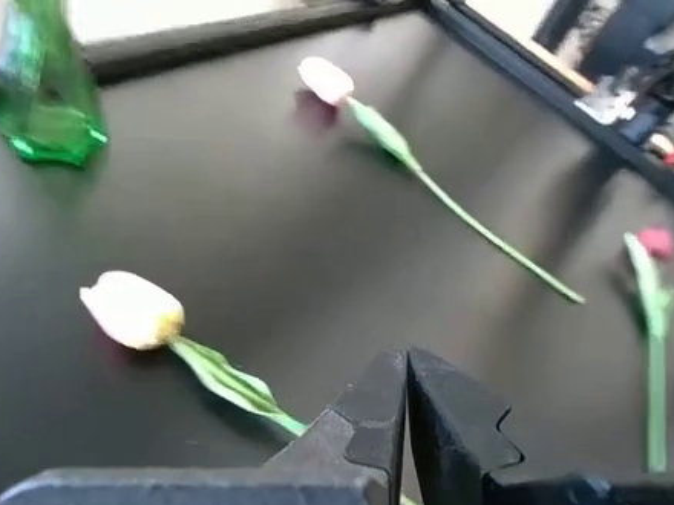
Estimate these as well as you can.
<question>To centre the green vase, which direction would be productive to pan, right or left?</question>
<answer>left</answer>
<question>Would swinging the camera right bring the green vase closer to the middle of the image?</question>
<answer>no</answer>
